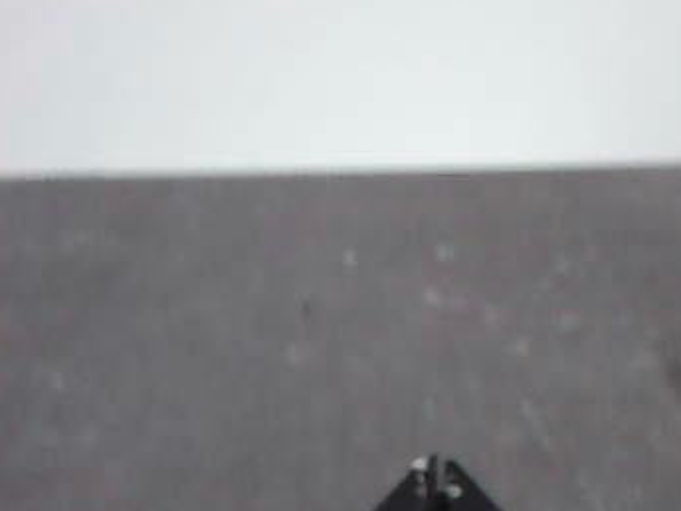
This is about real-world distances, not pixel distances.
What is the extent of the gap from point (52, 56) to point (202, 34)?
116 mm

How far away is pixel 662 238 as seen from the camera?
62.7 cm

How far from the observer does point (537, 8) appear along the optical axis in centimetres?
71.3

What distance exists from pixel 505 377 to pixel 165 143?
409mm

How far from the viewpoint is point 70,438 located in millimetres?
421

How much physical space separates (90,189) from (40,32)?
0.122 metres

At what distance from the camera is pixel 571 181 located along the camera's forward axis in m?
0.749

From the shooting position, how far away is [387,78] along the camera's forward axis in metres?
0.738

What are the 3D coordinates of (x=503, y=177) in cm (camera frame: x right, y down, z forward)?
(13.9, -6.7, 75.9)

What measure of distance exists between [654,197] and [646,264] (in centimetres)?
14.4

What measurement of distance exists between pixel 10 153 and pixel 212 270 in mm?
265

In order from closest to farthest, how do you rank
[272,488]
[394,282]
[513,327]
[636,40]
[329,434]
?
[272,488] < [329,434] < [513,327] < [394,282] < [636,40]

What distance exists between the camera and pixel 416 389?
0.449 meters

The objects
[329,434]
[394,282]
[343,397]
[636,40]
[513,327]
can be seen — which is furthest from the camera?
[636,40]

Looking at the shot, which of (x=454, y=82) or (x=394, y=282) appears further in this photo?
(x=454, y=82)

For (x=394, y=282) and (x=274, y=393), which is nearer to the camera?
(x=274, y=393)

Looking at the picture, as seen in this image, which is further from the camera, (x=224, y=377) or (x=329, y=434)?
(x=224, y=377)

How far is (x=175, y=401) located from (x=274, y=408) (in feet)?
0.161

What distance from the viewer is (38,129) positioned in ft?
2.482

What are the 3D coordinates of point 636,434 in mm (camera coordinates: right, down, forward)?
(137, 83, 404)

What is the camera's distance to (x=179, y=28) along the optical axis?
0.722 metres

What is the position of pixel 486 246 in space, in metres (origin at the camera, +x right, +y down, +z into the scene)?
(0.101, -0.006, 0.620)

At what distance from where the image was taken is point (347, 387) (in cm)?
45.3
